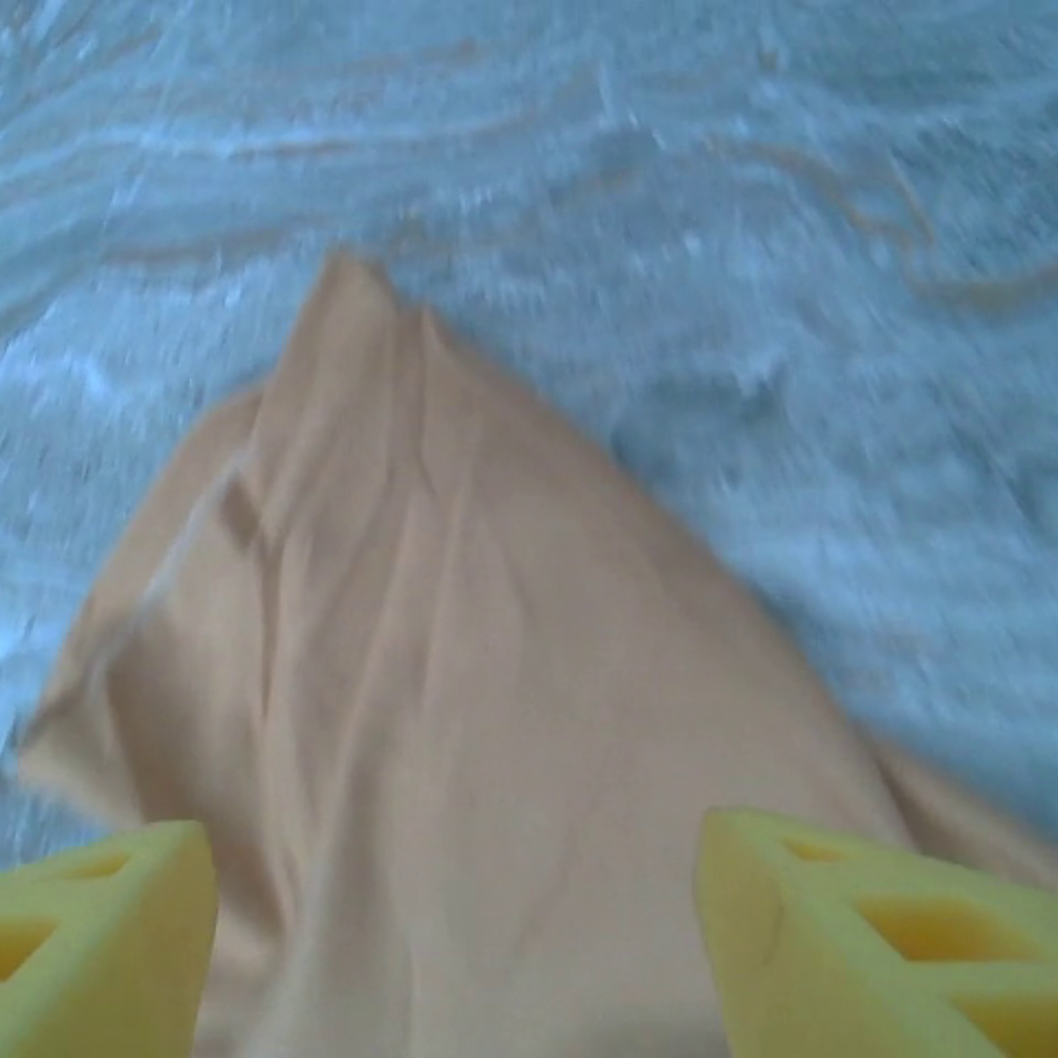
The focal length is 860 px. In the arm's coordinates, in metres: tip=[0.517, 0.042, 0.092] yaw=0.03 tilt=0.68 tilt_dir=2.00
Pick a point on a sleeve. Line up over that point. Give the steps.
Sleeve: at (463, 664)
Going straight down, the gripper lands at: (563, 784)
Offset right in the picture ≈ -0.017 m
Offset up in the picture ≈ 0.023 m
Picture right, in the arm's axes = (cos(yaw), sin(yaw)) = (cos(0.03), sin(0.03)) = (1.000, 0.030)
Picture up, in the arm's axes = (-sin(yaw), cos(yaw)) = (-0.030, 1.000)
Move = offset right × picture right + offset up × picture up = -0.017 × (1.000, 0.030) + 0.023 × (-0.030, 1.000) = (-0.018, 0.022) m
Target = tip + move = (0.517, 0.042) + (-0.018, 0.022) = (0.499, 0.064) m
Distance to move = √((-0.018)² + 0.022²) = 0.028 m
Lined up before moving (within 0.02 m)? 0.028 ≥ 0.02, so no
